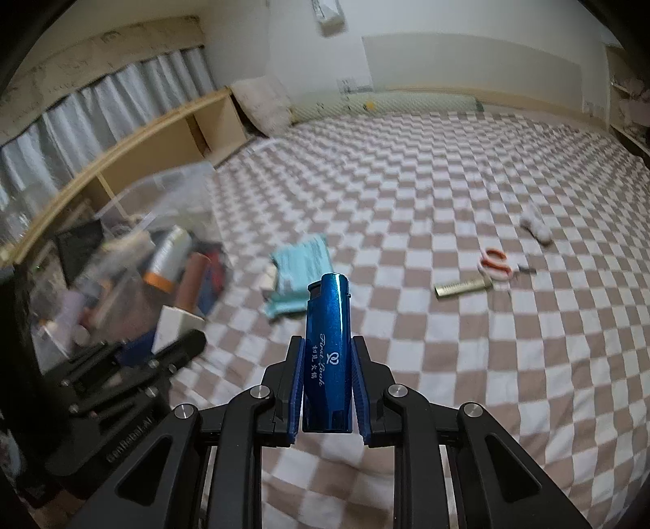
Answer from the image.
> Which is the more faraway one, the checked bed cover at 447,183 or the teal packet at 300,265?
checked bed cover
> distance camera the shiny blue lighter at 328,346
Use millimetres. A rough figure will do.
109
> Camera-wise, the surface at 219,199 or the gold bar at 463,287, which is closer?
gold bar at 463,287
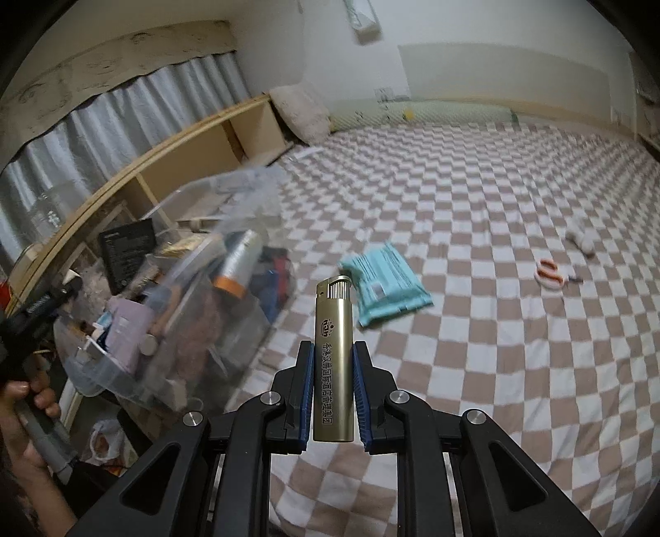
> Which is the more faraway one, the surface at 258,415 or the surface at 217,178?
surface at 217,178
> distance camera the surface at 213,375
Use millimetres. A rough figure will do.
280
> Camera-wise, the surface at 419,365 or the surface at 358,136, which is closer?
surface at 419,365
